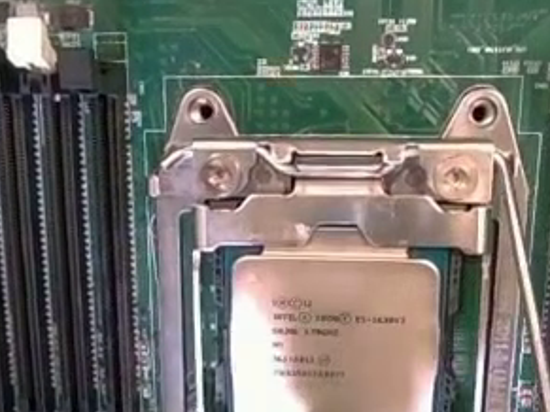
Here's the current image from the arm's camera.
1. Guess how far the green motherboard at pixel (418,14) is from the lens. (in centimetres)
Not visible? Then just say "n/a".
Looks like 15.1 cm.
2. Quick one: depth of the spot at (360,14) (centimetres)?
Approximately 15.2 cm.
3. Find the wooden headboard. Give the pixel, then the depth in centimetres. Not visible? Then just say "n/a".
n/a
